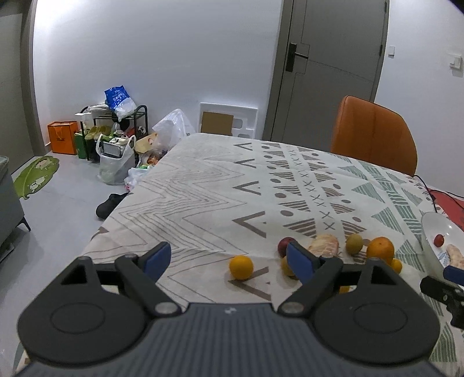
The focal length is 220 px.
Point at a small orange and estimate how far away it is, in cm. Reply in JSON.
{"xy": [241, 267], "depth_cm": 20.2}
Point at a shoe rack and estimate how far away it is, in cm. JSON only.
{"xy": [116, 128], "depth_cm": 156.3}
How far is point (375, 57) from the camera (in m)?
1.182
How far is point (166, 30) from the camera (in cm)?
125.8
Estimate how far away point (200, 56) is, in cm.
138.2
